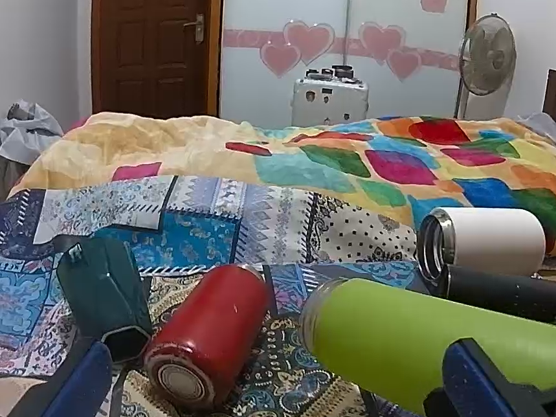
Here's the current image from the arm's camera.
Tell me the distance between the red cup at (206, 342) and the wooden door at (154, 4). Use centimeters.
Roughly 275.1 cm.

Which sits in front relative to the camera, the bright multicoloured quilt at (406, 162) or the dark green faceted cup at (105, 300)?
The dark green faceted cup, I think.

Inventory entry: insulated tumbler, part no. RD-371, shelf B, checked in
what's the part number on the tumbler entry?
The part number is RD-371.

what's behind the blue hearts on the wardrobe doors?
The hearts on the wardrobe doors are pink, not blue, and they sit over a pink band.

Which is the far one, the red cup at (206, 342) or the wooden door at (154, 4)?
Farther: the wooden door

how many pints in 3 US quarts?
6 US pints

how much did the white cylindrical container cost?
Can't tell from a photo.

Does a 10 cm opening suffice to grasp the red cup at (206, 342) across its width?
Yes

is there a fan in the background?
Yes, there is.

